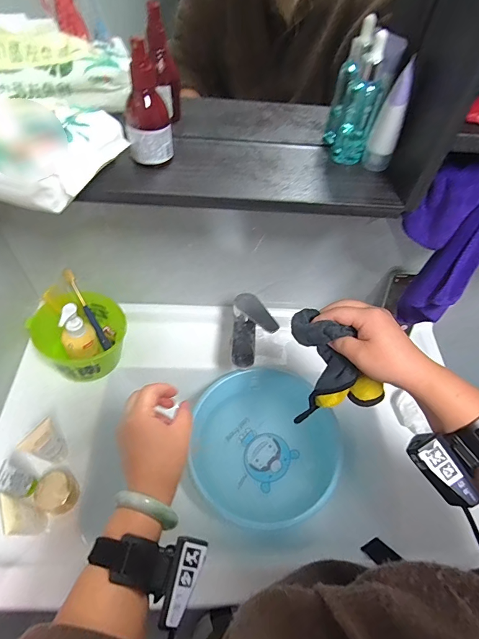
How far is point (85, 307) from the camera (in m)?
0.648
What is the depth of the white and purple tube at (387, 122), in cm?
39.1
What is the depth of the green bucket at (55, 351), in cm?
64.1
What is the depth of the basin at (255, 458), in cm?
66.2
